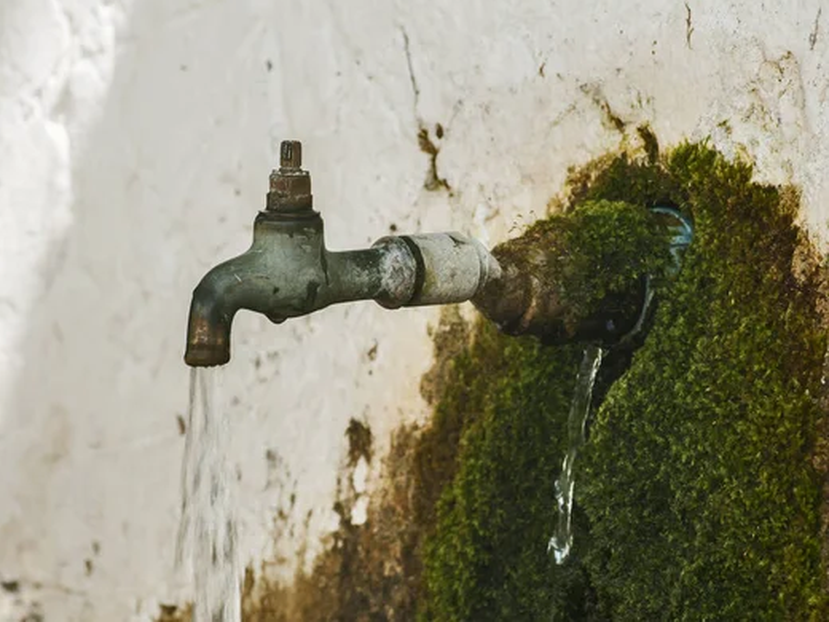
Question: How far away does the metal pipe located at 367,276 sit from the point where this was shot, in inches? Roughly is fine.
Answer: ~33in

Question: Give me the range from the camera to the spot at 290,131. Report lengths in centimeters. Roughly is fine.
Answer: ~112cm

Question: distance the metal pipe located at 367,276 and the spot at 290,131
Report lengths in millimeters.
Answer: ~301mm

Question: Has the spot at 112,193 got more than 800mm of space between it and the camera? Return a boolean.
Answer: true

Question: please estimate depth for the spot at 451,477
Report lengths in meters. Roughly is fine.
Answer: ~1.05m

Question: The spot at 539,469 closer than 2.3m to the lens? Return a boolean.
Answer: true

